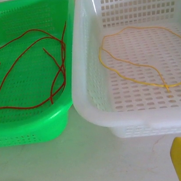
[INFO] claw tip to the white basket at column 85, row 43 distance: 17.5 centimeters
